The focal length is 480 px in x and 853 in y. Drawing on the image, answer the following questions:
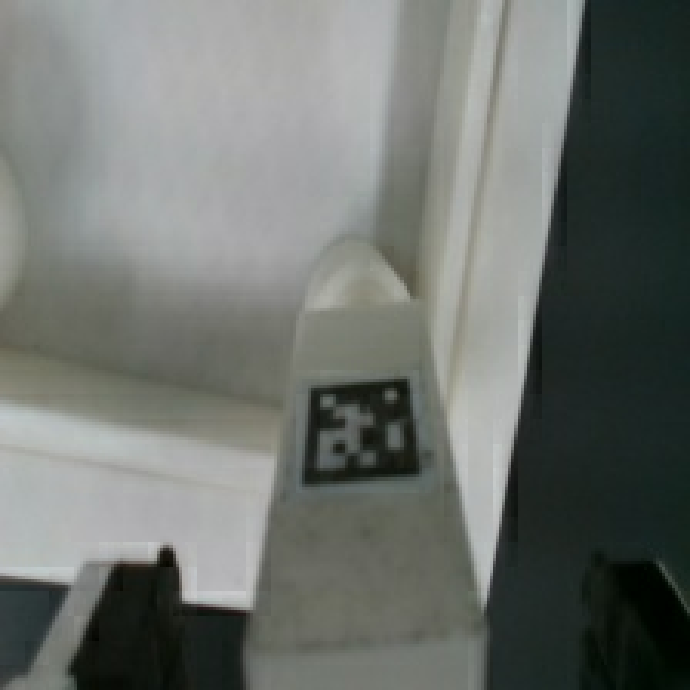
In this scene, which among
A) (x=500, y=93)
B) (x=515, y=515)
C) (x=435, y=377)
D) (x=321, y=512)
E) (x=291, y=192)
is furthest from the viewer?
(x=515, y=515)

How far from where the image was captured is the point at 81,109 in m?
0.141

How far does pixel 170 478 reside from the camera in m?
0.134

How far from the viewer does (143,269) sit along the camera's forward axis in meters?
0.149

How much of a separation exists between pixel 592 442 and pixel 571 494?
0.044 ft

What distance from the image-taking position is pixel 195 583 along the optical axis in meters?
0.139

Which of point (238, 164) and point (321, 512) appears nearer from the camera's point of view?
point (321, 512)

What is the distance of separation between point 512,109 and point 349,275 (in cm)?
5.1

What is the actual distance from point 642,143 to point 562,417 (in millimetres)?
60

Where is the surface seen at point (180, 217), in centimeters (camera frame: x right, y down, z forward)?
(-5.2, -2.1, 14.9)

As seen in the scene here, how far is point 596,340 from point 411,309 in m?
0.097

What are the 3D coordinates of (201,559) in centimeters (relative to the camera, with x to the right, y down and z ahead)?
(-4.2, 3.5, 13.8)

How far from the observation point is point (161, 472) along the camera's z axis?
133 mm

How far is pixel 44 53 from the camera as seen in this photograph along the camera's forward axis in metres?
0.137

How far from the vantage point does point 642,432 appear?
184 millimetres

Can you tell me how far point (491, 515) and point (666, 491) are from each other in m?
0.090

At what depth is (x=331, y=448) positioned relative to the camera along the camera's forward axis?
86mm

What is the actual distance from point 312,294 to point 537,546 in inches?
4.15

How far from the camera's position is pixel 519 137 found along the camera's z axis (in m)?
0.133

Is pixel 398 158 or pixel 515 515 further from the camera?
pixel 515 515

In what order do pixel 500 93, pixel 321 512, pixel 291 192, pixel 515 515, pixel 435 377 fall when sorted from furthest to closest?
pixel 515 515 > pixel 291 192 > pixel 500 93 > pixel 435 377 > pixel 321 512

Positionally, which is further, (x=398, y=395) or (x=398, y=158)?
(x=398, y=158)

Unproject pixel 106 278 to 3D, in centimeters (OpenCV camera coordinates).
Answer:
(-7.4, -1.0, 14.8)
